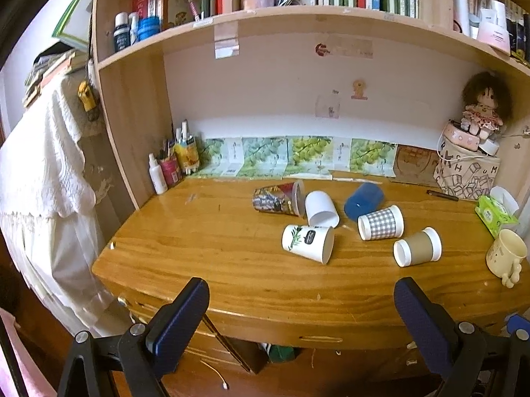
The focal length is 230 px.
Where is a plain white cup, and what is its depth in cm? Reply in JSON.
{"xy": [320, 210], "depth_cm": 48.2}
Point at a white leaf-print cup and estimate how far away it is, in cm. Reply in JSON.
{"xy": [307, 242], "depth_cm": 40.5}
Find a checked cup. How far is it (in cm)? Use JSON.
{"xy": [380, 222], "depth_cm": 45.1}
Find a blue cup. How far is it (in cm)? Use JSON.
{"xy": [364, 199], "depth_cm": 51.7}
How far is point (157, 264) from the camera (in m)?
0.427
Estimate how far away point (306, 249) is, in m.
0.405
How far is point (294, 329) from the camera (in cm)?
36.2
